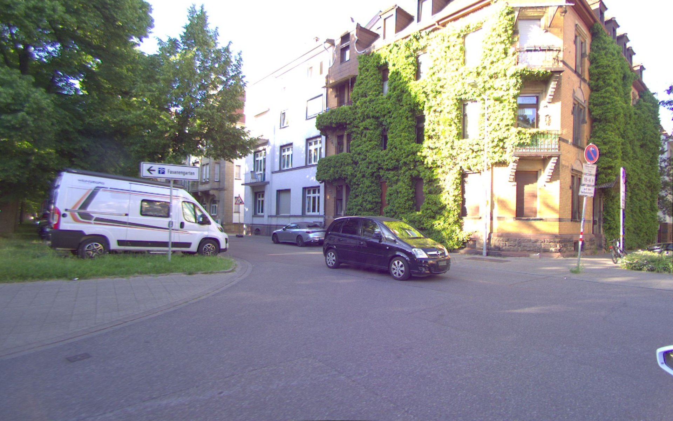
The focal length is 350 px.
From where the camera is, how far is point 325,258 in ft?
35.7

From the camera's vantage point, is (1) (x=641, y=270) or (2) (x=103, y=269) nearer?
(2) (x=103, y=269)

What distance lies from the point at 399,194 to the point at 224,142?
30.8ft

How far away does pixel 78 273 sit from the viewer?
25.6ft

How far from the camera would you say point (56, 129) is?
15100mm

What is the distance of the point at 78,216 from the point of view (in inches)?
390

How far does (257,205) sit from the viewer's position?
32800 millimetres

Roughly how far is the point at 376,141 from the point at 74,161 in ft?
50.6

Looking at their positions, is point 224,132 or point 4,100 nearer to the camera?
point 4,100

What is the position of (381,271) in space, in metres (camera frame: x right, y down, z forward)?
(1.19, 1.56, 9.59)

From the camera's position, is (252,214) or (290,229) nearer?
(290,229)

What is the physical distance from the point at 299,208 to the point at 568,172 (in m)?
17.7

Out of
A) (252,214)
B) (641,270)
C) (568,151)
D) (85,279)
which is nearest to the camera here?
(85,279)

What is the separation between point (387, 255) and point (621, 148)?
2115 cm

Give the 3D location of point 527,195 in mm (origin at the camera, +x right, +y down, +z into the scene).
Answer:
(8599, -747, 15752)

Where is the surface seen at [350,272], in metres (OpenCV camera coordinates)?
(0.30, 1.56, 9.44)

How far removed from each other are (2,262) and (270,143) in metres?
23.8

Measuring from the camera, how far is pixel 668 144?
3693cm

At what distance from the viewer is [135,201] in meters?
10.9

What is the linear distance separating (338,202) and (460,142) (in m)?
10.3

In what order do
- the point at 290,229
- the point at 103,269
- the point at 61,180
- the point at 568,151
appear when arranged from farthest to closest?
the point at 290,229 → the point at 568,151 → the point at 61,180 → the point at 103,269

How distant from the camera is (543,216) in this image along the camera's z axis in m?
15.5

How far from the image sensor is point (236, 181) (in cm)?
3899
